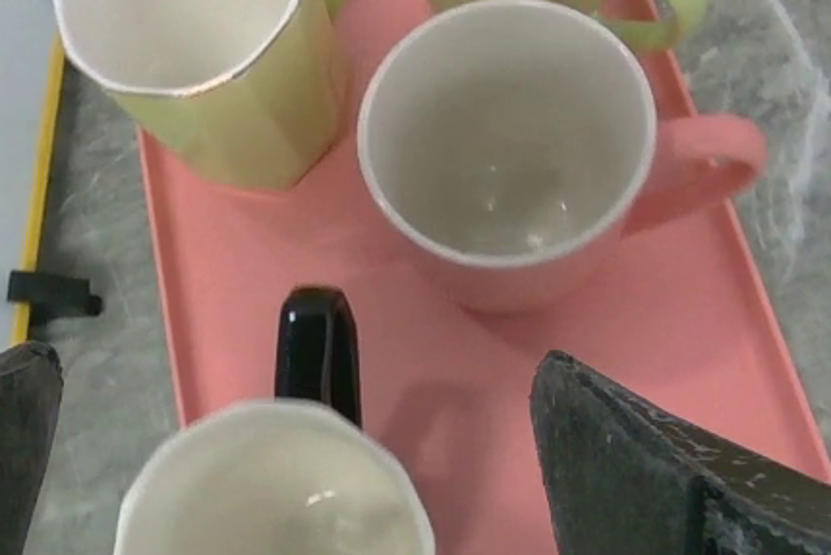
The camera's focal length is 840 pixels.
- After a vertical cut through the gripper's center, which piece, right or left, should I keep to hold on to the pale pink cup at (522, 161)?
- right
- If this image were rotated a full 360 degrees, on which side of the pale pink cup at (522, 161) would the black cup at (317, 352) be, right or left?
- left
